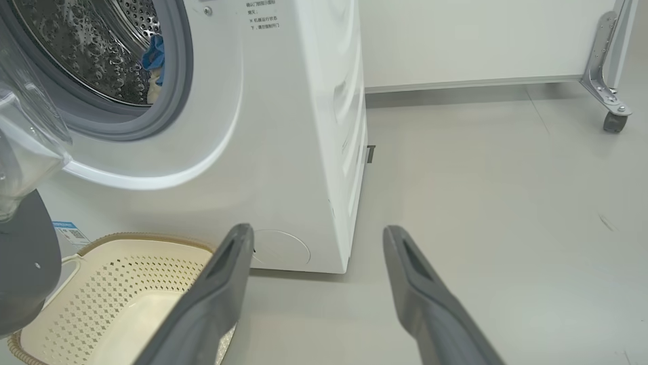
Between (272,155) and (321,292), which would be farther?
(321,292)

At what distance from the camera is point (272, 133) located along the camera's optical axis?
1.340 ft

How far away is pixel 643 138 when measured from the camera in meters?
0.806

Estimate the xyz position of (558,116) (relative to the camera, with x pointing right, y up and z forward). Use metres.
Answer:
(0.619, 0.174, 0.922)

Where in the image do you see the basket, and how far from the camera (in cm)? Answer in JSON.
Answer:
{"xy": [128, 292], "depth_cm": 59.7}

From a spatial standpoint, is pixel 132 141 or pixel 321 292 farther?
pixel 321 292

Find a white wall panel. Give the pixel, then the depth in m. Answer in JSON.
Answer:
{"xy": [482, 22], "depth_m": 0.881}

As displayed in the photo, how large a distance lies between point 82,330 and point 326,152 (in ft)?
1.681

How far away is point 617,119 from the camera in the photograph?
82.4 cm

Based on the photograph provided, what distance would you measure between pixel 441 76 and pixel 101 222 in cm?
91.6

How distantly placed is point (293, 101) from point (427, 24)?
677 millimetres

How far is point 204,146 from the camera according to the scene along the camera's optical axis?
450 millimetres

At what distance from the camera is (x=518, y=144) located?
84.8 centimetres

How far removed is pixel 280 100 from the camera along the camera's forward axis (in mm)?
380

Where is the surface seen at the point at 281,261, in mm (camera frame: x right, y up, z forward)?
(-77, -140, 577)

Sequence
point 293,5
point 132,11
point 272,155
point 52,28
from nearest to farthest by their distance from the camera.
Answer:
point 293,5 < point 272,155 < point 52,28 < point 132,11

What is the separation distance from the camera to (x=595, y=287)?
1.757ft

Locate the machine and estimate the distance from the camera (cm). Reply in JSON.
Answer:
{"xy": [291, 130], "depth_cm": 40.3}

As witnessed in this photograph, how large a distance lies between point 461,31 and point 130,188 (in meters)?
0.866

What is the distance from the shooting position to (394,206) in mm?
737
